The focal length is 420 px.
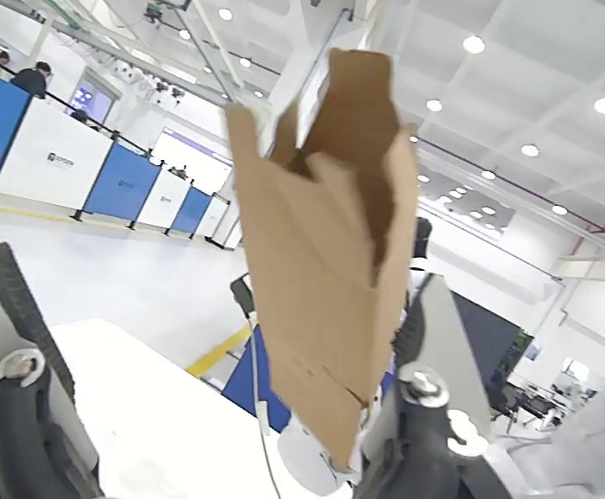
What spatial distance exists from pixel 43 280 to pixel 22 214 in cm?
143.0

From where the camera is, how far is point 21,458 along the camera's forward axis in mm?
64

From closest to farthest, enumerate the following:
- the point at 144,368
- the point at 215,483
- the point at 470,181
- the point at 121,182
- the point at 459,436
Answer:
the point at 459,436
the point at 215,483
the point at 144,368
the point at 121,182
the point at 470,181

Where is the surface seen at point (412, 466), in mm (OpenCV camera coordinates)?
(20, 39, 76)

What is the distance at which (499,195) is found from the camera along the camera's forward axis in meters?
7.37

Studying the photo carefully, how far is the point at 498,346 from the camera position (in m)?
5.08

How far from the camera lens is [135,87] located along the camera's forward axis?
18.978ft

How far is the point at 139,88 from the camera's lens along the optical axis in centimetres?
581.4

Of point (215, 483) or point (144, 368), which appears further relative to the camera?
point (144, 368)

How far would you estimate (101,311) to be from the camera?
2558mm

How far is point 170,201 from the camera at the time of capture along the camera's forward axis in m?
5.97

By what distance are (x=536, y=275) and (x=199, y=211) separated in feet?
18.30

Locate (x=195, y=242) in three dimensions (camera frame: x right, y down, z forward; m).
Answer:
(-1.781, -0.119, 6.822)

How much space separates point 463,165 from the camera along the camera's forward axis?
751.3cm

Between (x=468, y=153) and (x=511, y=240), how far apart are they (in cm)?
163.6

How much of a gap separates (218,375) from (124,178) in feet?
10.32

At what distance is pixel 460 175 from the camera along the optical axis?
7.48m

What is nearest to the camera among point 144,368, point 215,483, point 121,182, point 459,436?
point 459,436

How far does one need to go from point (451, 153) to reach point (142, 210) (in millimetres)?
5118

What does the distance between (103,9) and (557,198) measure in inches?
293.61

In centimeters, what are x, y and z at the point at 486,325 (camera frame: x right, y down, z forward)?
(207.8, 87.3, 507.7)

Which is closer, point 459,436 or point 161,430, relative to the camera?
point 459,436

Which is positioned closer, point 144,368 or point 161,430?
point 161,430
